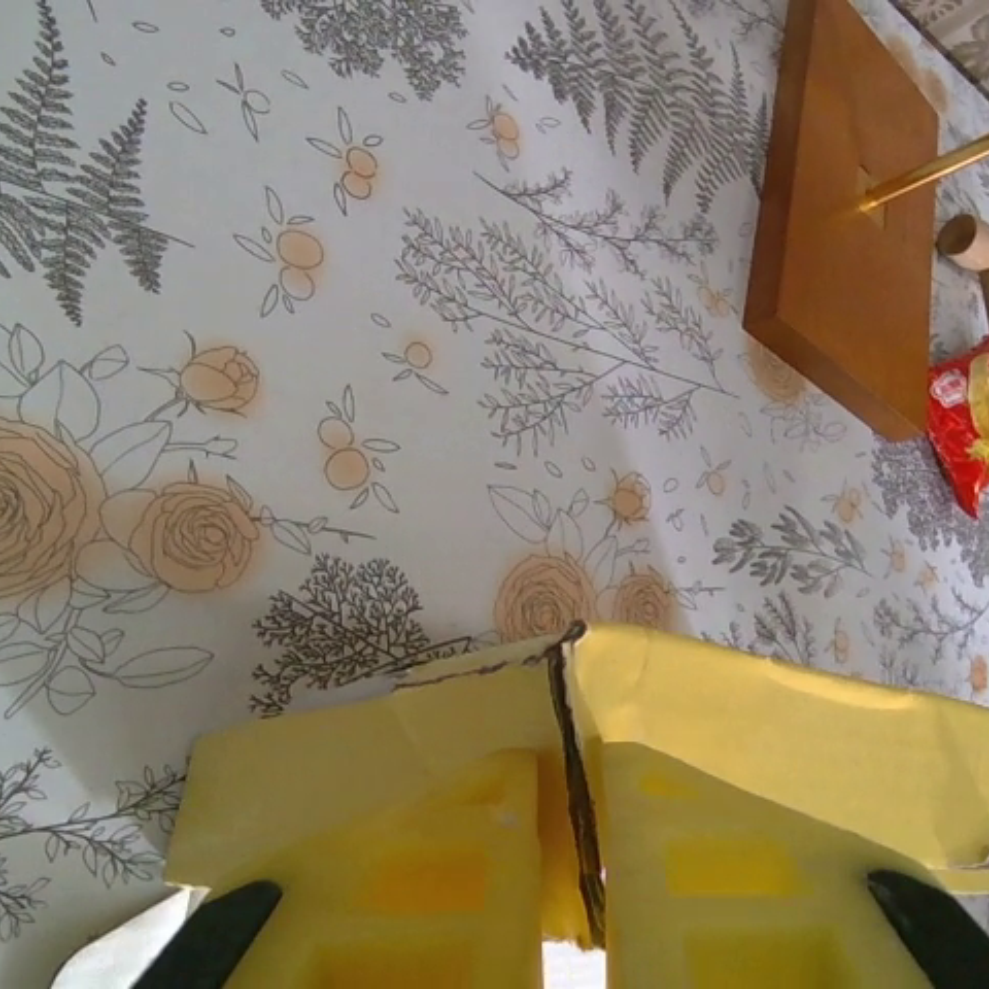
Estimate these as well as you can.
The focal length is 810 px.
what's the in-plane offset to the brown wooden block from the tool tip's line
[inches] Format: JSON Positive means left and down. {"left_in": -5.3, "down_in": -0.8}
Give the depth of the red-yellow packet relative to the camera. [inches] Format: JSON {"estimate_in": 16.4}
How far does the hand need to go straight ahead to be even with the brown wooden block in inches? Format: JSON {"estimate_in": 12.8}
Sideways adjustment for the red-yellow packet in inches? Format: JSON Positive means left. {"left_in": -8.4}
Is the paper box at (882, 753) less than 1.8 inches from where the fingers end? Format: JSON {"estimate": false}
